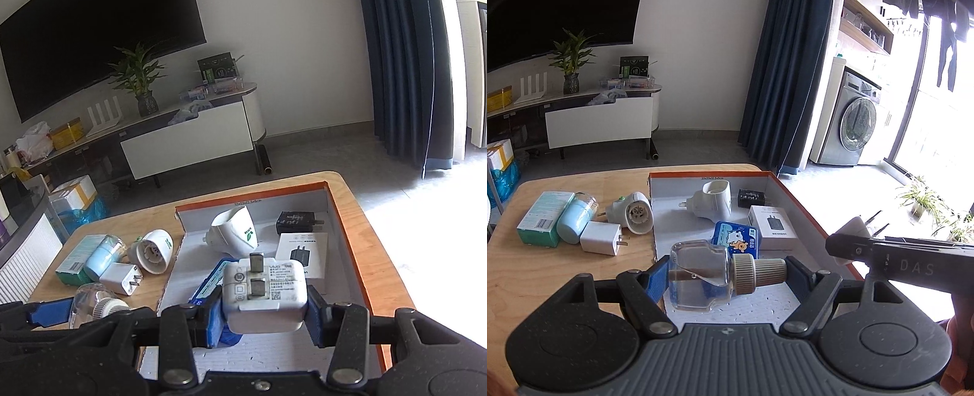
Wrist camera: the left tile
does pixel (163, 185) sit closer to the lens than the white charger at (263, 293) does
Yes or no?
No
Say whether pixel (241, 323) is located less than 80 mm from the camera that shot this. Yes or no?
No
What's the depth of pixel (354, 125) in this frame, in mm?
About 1628 mm
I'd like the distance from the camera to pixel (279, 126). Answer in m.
About 1.676 m
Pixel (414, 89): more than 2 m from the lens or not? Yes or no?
No
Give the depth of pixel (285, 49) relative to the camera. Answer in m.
About 1.445 m
